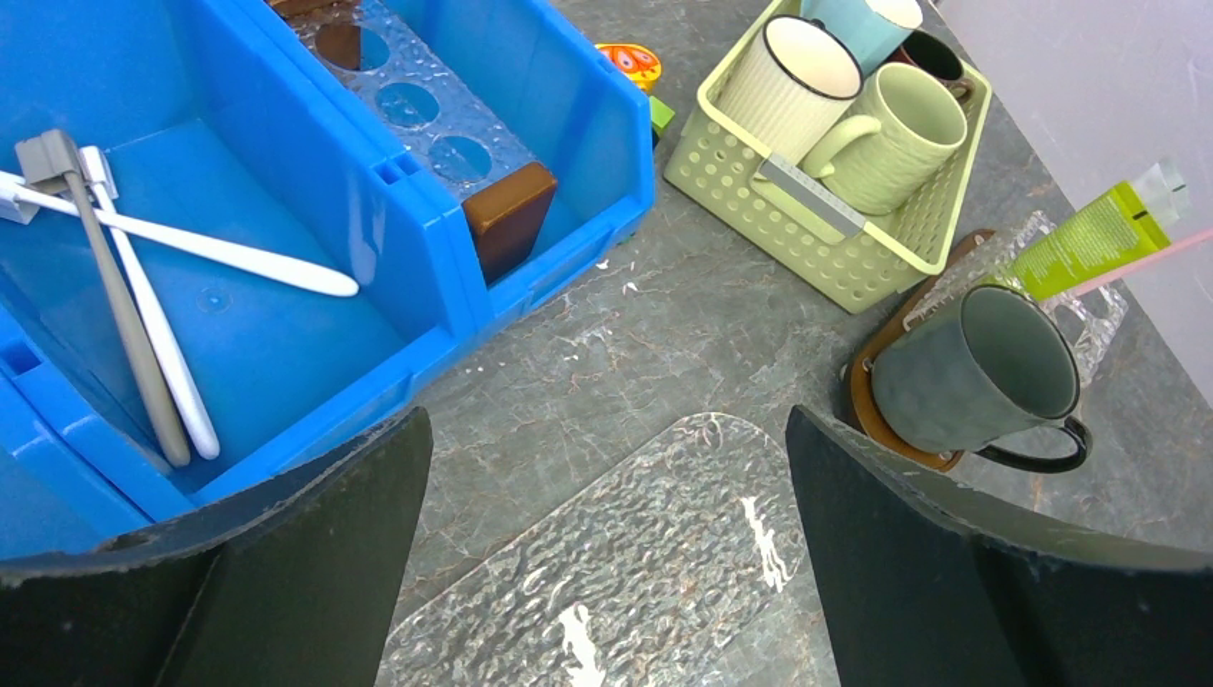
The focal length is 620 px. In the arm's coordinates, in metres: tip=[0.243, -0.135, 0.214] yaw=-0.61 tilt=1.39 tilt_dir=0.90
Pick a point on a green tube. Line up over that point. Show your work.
Green tube: pixel (1109, 235)
Going straight down, the gripper lands at: (482, 560)
Gap right in the image ≈ 0.332 m
Gap up in the image ≈ 0.177 m
Image right, in the arm's axes = (cos(yaw), sin(yaw)) = (cos(-0.61), sin(-0.61)) = (0.820, -0.573)
Image up, in the arm's axes = (-sin(yaw), cos(yaw)) = (0.573, 0.820)
Move = gap right × image right + gap up × image up = 0.332 × (0.820, -0.573) + 0.177 × (0.573, 0.820) = (0.374, -0.045) m
Goal = tip + move = (0.243, -0.135) + (0.374, -0.045) = (0.617, -0.180) m
Length of the move = √(0.374² + (-0.045)²) = 0.377 m
Already lined up (within 0.02 m)? 0.377 ≥ 0.02, so no
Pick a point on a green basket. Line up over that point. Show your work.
Green basket: pixel (866, 258)
Going straight down, the gripper lands at: (482, 560)
Gap right in the image ≈ 0.240 m
Gap up in the image ≈ 0.207 m
Image right, in the arm's axes = (cos(yaw), sin(yaw)) = (cos(-0.61), sin(-0.61)) = (0.820, -0.573)
Image up, in the arm's axes = (-sin(yaw), cos(yaw)) = (0.573, 0.820)
Move = gap right × image right + gap up × image up = 0.240 × (0.820, -0.573) + 0.207 × (0.573, 0.820) = (0.315, 0.032) m
Goal = tip + move = (0.243, -0.135) + (0.315, 0.032) = (0.558, -0.103) m
Length of the move = √(0.315² + 0.032²) = 0.317 m
Already lined up (within 0.02 m)? 0.317 ≥ 0.02, so no
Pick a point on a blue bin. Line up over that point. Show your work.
Blue bin: pixel (259, 161)
Going straight down, the gripper lands at: (482, 560)
Gap right in the image ≈ -0.150 m
Gap up in the image ≈ 0.204 m
Image right, in the arm's axes = (cos(yaw), sin(yaw)) = (cos(-0.61), sin(-0.61)) = (0.820, -0.573)
Image up, in the arm's axes = (-sin(yaw), cos(yaw)) = (0.573, 0.820)
Move = gap right × image right + gap up × image up = -0.150 × (0.820, -0.573) + 0.204 × (0.573, 0.820) = (-0.006, 0.253) m
Goal = tip + move = (0.243, -0.135) + (-0.006, 0.253) = (0.237, 0.118) m
Length of the move = √((-0.006)² + 0.253²) = 0.253 m
Already lined up (within 0.02 m)? 0.253 ≥ 0.02, so no
